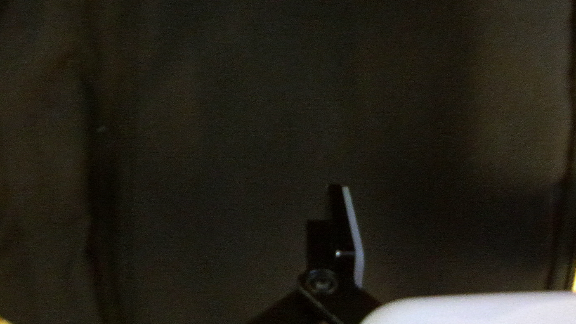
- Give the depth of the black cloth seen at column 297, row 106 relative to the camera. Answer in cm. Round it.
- about 19 cm
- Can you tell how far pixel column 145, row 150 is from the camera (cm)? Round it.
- about 21 cm
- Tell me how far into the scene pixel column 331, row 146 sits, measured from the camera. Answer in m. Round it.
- about 0.19 m
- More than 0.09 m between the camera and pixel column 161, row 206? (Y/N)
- Y
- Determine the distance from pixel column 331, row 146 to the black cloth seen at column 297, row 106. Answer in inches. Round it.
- about 1 in
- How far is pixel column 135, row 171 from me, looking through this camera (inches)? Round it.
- about 8 in
